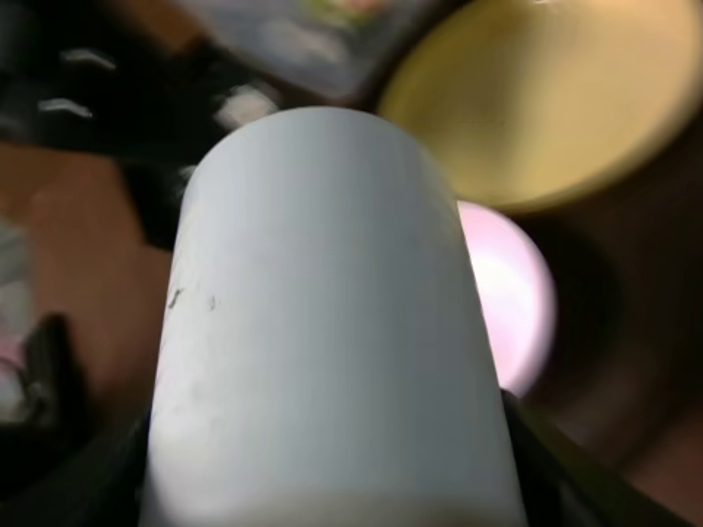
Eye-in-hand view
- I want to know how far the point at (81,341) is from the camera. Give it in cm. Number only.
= 50.9
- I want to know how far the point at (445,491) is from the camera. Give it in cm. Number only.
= 6.5
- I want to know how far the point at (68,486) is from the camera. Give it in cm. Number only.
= 6.8
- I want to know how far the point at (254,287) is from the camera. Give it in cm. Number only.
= 7.7
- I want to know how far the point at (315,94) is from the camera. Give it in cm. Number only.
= 44.9
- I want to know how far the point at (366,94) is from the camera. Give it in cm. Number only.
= 41.2
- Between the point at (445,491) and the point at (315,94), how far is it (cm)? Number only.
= 43.1
